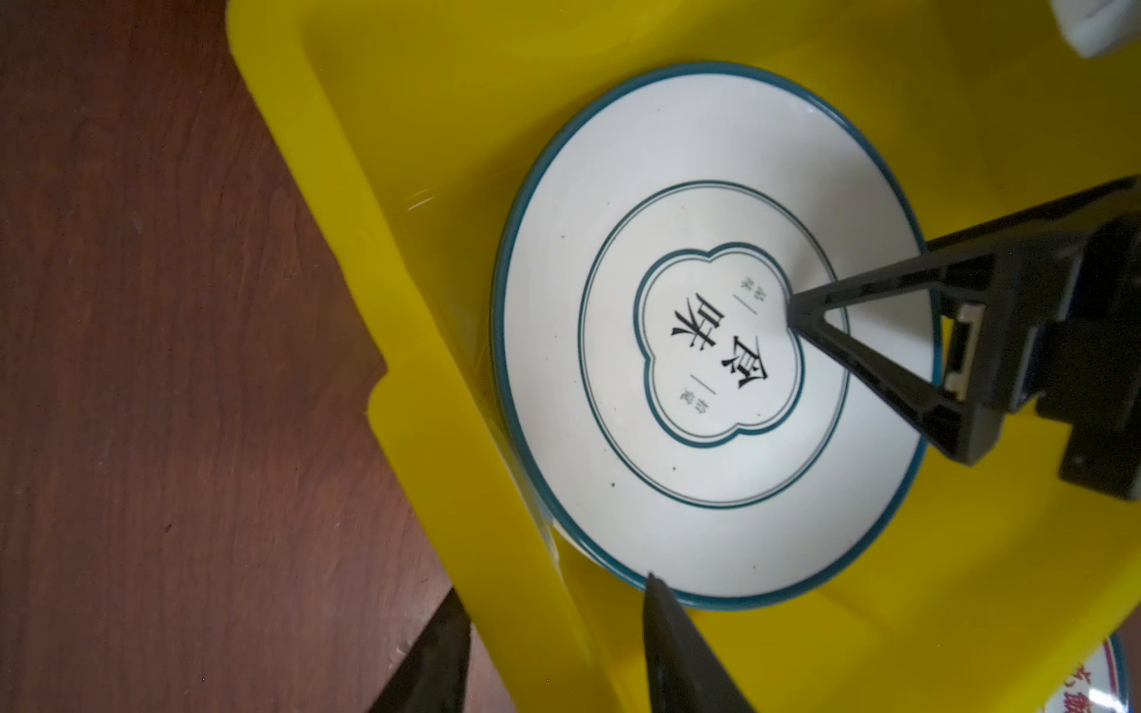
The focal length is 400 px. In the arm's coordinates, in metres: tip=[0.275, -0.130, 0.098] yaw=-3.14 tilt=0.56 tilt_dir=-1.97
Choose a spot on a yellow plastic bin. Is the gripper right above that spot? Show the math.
Yellow plastic bin: at (413, 100)
Spot straight below the gripper: (557, 600)
Gap right in the picture ≈ -0.036 m
Gap up in the picture ≈ 0.124 m
Picture right, in the arm's axes = (cos(yaw), sin(yaw)) = (cos(-3.14), sin(-3.14)) = (-1.000, -0.002)
Picture up, in the arm's axes = (-sin(yaw), cos(yaw)) = (0.002, -1.000)
Move = gap right × picture right + gap up × picture up = -0.036 × (-1.000, -0.002) + 0.124 × (0.002, -1.000) = (0.036, -0.124) m
Target = tip + move = (0.275, -0.130) + (0.036, -0.124) = (0.311, -0.254) m
Distance to move = √(0.036² + (-0.124)²) = 0.129 m
Lined up (within 0.02 m)? 0.129 ≥ 0.02, so no
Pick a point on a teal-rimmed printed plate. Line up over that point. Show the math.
Teal-rimmed printed plate: at (722, 466)
Spot straight below the gripper: (557, 600)
Gap right in the picture ≈ 0.088 m
Gap up in the picture ≈ 0.015 m
Picture right, in the arm's axes = (cos(yaw), sin(yaw)) = (cos(-3.14), sin(-3.14)) = (-1.000, -0.002)
Picture up, in the arm's axes = (-sin(yaw), cos(yaw)) = (0.002, -1.000)
Move = gap right × picture right + gap up × picture up = 0.088 × (-1.000, -0.002) + 0.015 × (0.002, -1.000) = (-0.088, -0.015) m
Target = tip + move = (0.275, -0.130) + (-0.088, -0.015) = (0.187, -0.145) m
Distance to move = √((-0.088)² + (-0.015)²) = 0.089 m
Lined up to begin with (within 0.02 m)? 0.089 ≥ 0.02, so no
